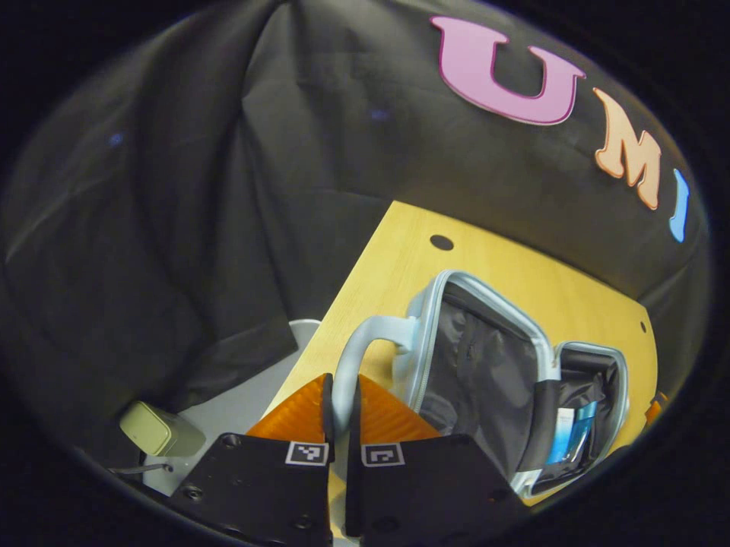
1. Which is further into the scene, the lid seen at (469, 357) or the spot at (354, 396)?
the lid seen at (469, 357)
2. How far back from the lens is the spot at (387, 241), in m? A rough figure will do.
approx. 0.46 m
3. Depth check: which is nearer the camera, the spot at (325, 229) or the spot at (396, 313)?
the spot at (396, 313)
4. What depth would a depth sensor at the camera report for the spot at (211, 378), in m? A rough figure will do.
approx. 0.64 m
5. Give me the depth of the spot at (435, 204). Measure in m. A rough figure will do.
approx. 0.56 m
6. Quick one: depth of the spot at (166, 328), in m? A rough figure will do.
approx. 0.46 m
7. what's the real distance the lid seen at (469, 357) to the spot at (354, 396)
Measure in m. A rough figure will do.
approx. 0.21 m
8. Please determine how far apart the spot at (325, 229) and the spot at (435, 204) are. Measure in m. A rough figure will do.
approx. 0.33 m
